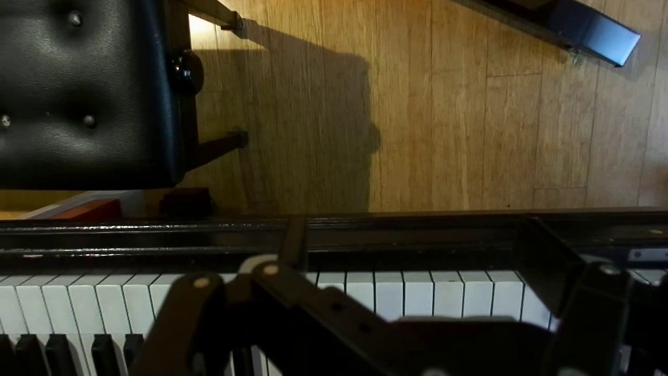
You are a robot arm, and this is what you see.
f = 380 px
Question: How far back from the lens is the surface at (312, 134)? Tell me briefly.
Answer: I'd say 103.2 cm.

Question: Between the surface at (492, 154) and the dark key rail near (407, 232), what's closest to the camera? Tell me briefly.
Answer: The dark key rail near (407, 232).

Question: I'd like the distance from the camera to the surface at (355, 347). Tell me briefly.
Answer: I'd estimate 7.8 cm.

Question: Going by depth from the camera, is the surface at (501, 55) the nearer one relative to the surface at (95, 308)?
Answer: no

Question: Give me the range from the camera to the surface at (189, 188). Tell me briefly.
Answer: It's roughly 108.5 cm from the lens.

